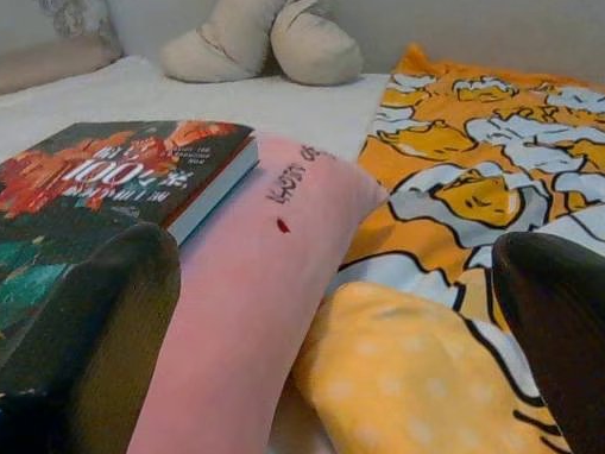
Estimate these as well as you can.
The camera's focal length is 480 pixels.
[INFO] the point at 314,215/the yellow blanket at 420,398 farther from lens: point at 314,215
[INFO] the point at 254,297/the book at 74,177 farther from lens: book at 74,177
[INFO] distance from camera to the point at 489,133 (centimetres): 74
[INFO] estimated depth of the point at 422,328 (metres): 0.29
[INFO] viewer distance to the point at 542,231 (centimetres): 47
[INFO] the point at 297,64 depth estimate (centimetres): 104
